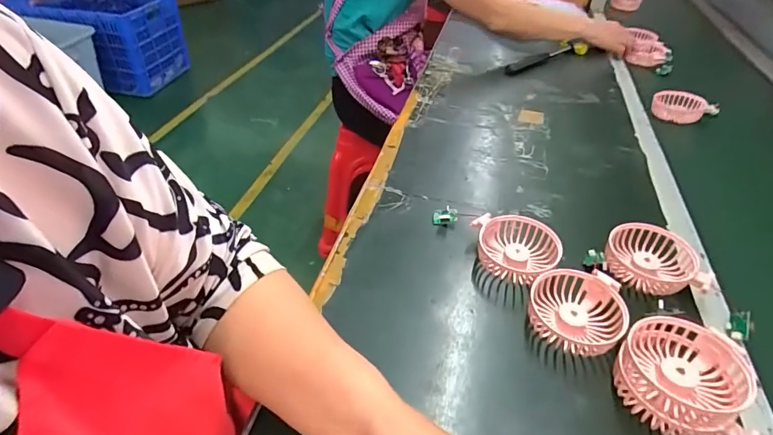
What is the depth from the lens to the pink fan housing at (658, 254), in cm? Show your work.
Edges: (606, 241), (712, 284)
True size across the view ≈ 13.0 cm
Size in the image = √((712 - 606)² + (284 - 241)²) = 114 px
Focal length ≈ 430 px
Distance = focal length · true size / size in the image = 430 · 13.0 / 114 = 49.0 cm
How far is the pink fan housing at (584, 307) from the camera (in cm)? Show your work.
Edges: (527, 312), (628, 312)
True size across the view ≈ 10.3 cm
Size in the image = 628 - 527 = 101 px
Distance = focal length · true size / size in the image = 430 · 10.3 / 101 = 43.9 cm
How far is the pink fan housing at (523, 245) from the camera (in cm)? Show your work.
Edges: (477, 249), (563, 249)
True size across the view ≈ 10.0 cm
Size in the image = 563 - 477 = 86 px
Distance = focal length · true size / size in the image = 430 · 10.0 / 86 = 50.0 cm
